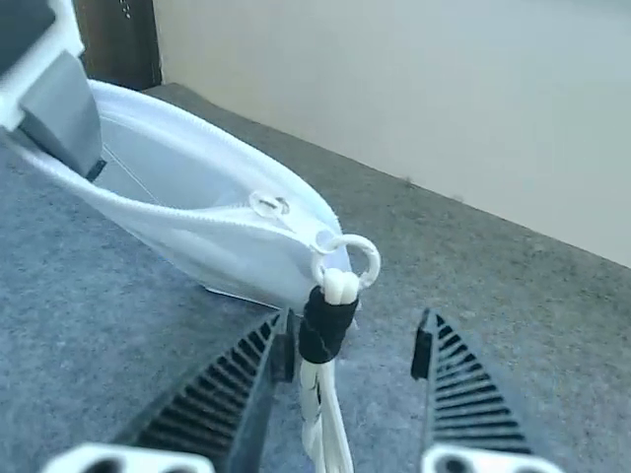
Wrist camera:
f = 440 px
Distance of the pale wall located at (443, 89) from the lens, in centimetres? 44.5 centimetres.
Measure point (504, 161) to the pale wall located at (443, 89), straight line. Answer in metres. My estimate is 0.094 metres.
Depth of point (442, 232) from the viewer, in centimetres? The depth is 43.1 centimetres.
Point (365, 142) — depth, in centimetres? Looks like 52.7 centimetres.
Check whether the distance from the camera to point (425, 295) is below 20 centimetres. No
